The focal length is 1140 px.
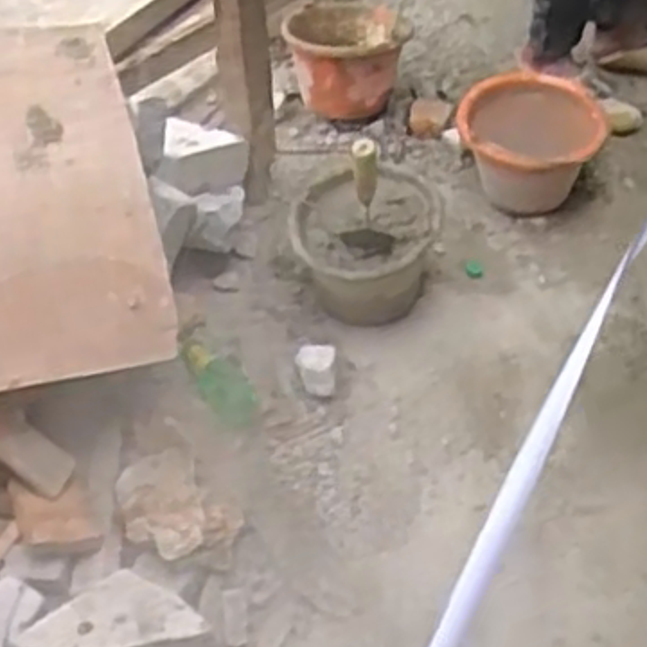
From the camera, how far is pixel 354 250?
1777 mm

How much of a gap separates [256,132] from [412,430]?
25.53 inches

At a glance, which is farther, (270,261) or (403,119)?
(403,119)

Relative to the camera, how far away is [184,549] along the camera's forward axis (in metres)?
1.501

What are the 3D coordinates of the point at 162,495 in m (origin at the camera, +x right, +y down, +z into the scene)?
(-0.214, 0.228, 1.554)

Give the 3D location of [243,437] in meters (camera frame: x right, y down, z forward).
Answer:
(-0.116, 0.165, 1.685)

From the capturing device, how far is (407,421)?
171.4 centimetres

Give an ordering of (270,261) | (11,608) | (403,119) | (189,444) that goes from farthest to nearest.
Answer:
(403,119)
(270,261)
(189,444)
(11,608)

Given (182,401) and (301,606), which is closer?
(301,606)

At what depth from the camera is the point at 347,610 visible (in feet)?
4.998

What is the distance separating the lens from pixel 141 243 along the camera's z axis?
1627 millimetres

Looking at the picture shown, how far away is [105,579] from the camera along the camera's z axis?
4.924ft

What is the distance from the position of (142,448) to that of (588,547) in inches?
25.09

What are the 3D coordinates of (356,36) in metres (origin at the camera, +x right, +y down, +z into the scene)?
(0.068, -0.591, 2.316)

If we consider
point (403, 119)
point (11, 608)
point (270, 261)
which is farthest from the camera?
point (403, 119)

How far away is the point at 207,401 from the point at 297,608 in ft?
1.173

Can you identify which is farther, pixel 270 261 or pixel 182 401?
pixel 270 261

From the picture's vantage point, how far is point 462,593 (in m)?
0.826

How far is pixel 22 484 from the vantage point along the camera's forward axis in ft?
5.181

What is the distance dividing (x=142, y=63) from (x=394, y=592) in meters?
1.200

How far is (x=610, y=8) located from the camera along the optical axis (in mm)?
2370

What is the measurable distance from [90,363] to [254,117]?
66.9 cm

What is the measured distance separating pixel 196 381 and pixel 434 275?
18.45 inches
